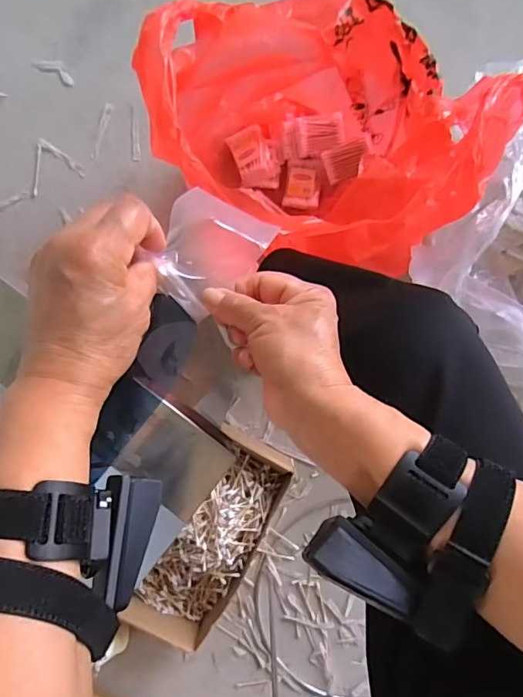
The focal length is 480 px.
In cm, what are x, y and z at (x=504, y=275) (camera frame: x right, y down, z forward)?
(33.8, -10.0, 66.8)

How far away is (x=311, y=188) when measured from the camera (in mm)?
762

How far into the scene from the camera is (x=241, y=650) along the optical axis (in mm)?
792

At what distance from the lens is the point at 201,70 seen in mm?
526

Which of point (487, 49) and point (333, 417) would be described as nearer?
point (333, 417)

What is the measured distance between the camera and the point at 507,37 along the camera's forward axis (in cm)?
78.2

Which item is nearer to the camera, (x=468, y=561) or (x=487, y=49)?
(x=468, y=561)

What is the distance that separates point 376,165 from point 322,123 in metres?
0.24

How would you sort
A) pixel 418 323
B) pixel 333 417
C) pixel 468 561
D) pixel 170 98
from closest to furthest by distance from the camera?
pixel 468 561 → pixel 333 417 → pixel 418 323 → pixel 170 98

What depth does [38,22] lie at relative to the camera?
0.77 m

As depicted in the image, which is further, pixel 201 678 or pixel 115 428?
pixel 201 678

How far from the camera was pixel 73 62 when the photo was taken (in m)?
0.78

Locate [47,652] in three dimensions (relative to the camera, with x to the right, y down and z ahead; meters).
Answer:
(-0.087, 0.124, 0.196)

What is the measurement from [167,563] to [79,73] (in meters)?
0.77

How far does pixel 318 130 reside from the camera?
752mm

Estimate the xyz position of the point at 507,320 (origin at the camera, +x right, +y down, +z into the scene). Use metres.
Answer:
(0.290, -0.032, 0.565)

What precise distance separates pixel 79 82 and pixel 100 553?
2.512 ft

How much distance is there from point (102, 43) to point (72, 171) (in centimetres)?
19.9

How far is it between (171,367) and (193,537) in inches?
18.16

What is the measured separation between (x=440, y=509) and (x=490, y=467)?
1.54 inches

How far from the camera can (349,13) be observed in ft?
1.78

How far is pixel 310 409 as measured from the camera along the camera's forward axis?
26.6 cm

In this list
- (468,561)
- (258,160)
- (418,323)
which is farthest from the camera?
(258,160)
